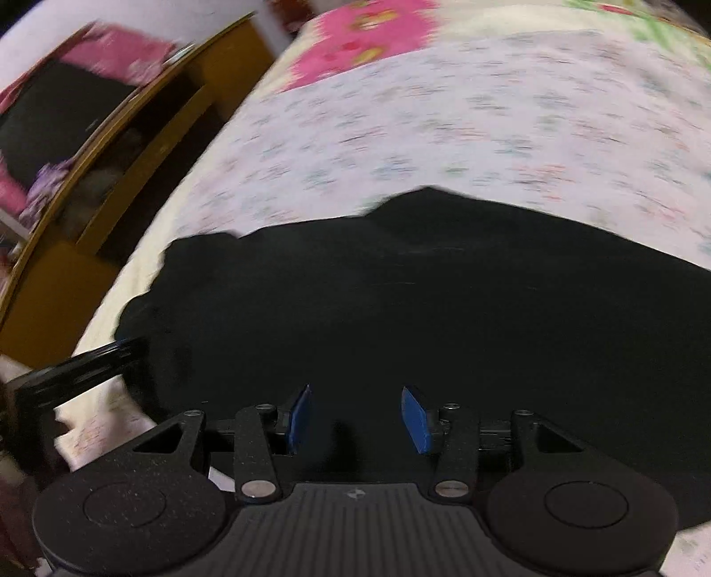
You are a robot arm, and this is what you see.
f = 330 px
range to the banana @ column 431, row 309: no banana visible
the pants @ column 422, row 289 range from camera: 20.0 centimeters
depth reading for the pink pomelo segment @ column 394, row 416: not in this picture
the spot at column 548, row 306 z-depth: 17.1 centimeters
